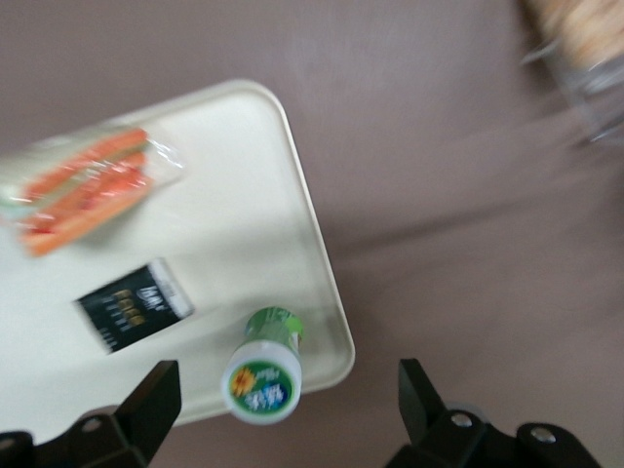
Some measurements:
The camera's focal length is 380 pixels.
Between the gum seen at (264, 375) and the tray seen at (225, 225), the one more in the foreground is the gum.
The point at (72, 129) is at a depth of 30.0 cm.
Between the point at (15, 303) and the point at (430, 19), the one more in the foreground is the point at (430, 19).
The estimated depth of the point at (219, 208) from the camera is 31.1 cm.
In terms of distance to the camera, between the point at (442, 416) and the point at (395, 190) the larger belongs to the point at (395, 190).
